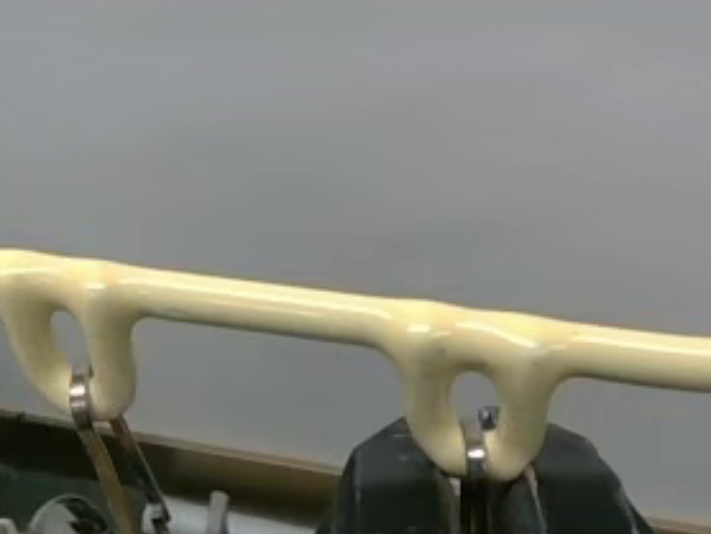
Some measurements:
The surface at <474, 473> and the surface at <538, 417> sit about 0.8 cm from each other.
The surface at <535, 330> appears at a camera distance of 8.1 cm.
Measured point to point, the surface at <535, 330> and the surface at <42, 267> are 4.8 cm apart.
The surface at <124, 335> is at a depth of 9.6 cm.
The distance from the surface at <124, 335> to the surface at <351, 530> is 3.3 cm.
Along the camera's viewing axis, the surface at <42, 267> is 9.7 cm out.
